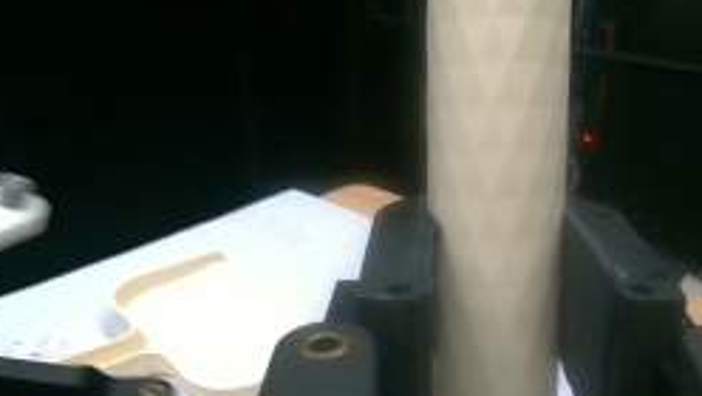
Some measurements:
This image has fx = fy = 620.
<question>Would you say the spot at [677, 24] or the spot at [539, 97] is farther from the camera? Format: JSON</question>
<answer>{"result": "spot at [677, 24]"}</answer>
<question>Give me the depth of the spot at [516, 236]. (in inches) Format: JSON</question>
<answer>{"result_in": 3.6}</answer>
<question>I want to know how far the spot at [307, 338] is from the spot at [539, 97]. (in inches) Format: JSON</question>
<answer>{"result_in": 1.9}</answer>
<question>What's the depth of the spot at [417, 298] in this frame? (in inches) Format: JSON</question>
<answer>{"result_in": 3.0}</answer>
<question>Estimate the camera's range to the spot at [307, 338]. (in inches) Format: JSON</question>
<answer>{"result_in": 2.9}</answer>
